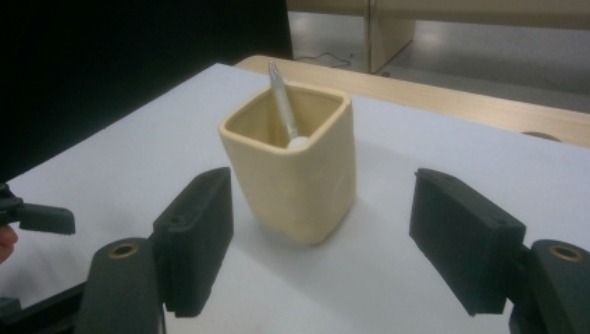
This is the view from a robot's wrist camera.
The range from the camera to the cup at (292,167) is 20 cm.
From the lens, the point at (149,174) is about 38 cm away.
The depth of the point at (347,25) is 243 cm.
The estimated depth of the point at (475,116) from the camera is 39 cm.
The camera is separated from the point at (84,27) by 66 cm.
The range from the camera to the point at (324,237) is 26 cm.
